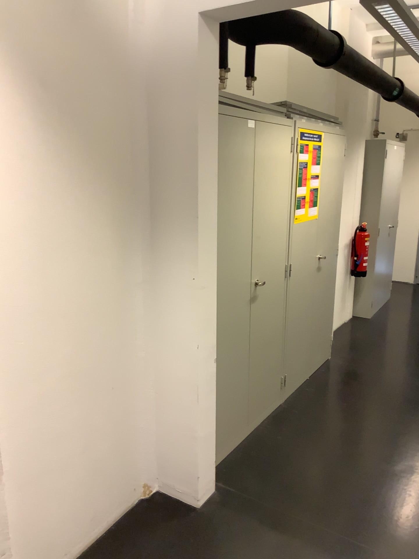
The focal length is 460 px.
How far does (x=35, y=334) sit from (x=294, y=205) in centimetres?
198

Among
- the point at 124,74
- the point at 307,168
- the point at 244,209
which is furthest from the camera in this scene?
the point at 307,168

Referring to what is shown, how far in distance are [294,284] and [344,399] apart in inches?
35.7

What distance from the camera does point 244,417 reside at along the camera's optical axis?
112 inches

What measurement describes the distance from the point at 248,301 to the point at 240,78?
1.20m

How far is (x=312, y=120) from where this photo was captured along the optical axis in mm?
3191

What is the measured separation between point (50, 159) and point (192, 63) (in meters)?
0.69

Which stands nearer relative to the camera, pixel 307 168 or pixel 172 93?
pixel 172 93

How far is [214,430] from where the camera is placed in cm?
248

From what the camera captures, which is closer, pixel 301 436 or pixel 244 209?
pixel 244 209

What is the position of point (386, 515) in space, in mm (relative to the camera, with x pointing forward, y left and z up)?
(2195, -840, -1144)

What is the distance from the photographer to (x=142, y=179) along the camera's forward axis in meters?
2.01

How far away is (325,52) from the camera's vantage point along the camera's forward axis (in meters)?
2.49

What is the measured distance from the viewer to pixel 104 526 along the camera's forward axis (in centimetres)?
212

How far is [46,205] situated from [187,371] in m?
0.97

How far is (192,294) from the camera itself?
2.05m

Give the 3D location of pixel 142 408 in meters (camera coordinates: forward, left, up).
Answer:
(2.29, 0.33, -0.66)

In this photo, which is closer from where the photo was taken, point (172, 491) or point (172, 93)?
point (172, 93)

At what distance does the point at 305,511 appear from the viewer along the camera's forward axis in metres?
2.22

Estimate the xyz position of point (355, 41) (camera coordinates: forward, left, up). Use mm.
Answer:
(4328, -1372, 2161)

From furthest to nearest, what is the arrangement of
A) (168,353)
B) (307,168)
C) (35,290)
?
(307,168) > (168,353) > (35,290)

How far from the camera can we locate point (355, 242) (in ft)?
16.2

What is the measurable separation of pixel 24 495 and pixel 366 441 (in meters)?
1.97
